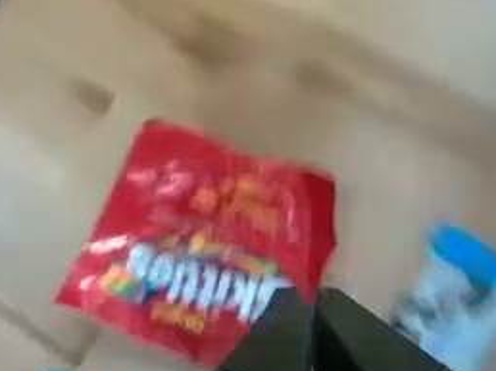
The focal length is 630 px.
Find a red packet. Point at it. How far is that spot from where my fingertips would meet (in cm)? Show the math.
Where the fingertips would meet: pixel (320, 321), depth ≈ 10.9 cm
Red packet: pixel (212, 237), depth ≈ 20.3 cm
Forward = object depth − fingertip depth = 20.3 − 10.9 = 9.4 cm
Right of the fingertips ≈ -2.6 cm
Down from the fingertips ≈ -1.1 cm
Straight-line distance = √(forward² + right² + down²) = √(9.4² + (-2.6)² + (-1.1)²) = 9.8 cm
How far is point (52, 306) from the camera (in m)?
0.215
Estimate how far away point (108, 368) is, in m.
0.207
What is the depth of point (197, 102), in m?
0.224
